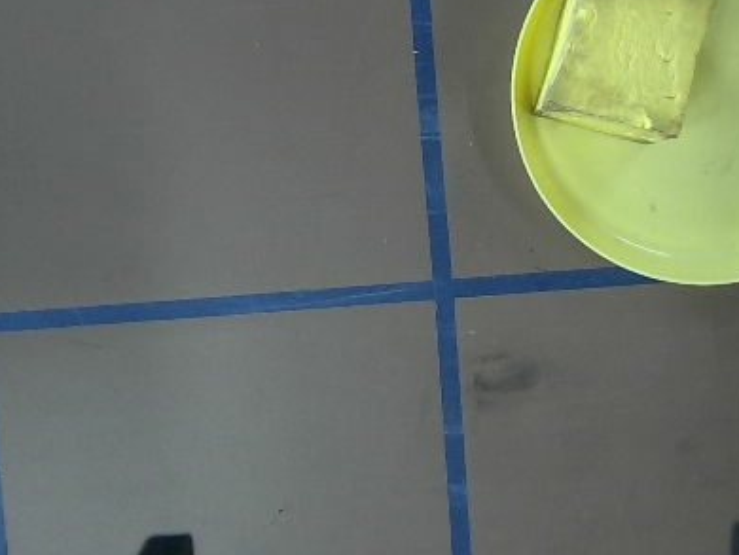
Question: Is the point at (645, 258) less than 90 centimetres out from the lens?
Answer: Yes.

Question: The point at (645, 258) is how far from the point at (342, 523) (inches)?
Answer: Roughly 8.1 inches in a straight line.

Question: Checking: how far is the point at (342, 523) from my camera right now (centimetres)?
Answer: Around 46.7 centimetres.

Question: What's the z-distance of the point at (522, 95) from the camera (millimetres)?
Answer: Somewhere near 422 millimetres.

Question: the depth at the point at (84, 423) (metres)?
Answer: About 0.469 metres.

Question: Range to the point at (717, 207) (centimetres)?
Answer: Somewhere near 42.7 centimetres.

